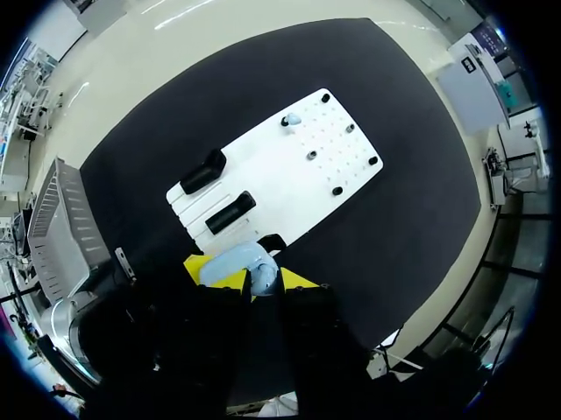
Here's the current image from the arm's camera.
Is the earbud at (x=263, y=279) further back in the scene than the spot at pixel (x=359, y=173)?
no
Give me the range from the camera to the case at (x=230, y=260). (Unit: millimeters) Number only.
105
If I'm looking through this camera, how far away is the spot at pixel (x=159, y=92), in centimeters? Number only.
24.3
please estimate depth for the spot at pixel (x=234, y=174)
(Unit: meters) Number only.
0.239
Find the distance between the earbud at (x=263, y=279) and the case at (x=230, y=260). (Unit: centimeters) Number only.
2.3
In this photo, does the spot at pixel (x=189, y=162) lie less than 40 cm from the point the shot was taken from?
yes
